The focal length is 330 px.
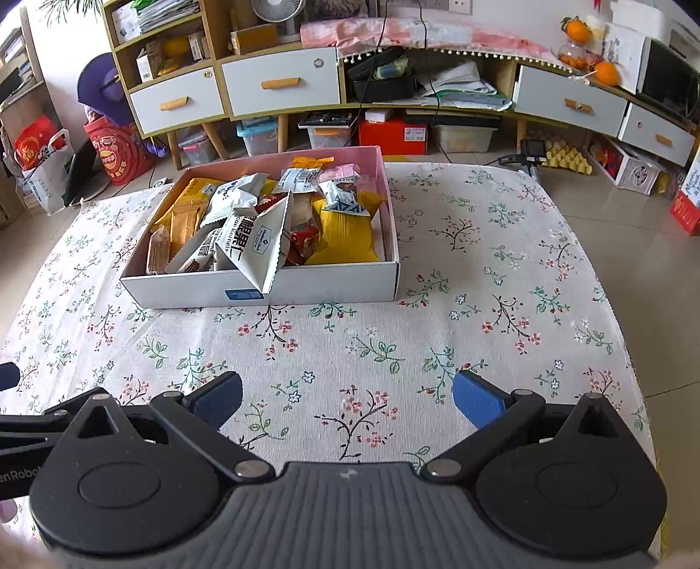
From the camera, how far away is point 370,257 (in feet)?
0.850

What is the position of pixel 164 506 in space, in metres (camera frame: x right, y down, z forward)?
(-0.031, 0.035, 0.040)

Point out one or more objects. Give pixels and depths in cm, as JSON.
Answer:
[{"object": "shallow box", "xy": [306, 286], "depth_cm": 25.3}, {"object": "cloth", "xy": [481, 271], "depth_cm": 28.6}, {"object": "white packet", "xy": [257, 243], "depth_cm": 22.7}, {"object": "yellow packet", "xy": [346, 233], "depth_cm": 26.2}]

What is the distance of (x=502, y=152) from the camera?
3.308 feet

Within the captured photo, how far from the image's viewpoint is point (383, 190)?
0.312 metres

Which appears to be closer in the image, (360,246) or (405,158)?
(360,246)

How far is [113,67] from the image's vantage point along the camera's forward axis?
74.2 cm

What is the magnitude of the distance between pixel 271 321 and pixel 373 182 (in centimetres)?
21.3

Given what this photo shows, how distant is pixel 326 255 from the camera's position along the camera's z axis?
10.15 inches

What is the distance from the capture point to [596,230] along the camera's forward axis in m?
0.782

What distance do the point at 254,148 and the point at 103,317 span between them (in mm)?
967

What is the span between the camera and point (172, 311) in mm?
283

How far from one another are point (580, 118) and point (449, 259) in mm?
1015

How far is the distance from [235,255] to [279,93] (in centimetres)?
89.6

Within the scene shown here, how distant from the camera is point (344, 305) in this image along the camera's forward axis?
0.887 feet

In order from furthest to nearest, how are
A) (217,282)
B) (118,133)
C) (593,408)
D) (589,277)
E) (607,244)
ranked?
(118,133), (607,244), (589,277), (217,282), (593,408)

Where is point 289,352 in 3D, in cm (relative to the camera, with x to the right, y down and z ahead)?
(-4.4, 4.2, 24.6)

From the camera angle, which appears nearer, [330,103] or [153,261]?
[153,261]
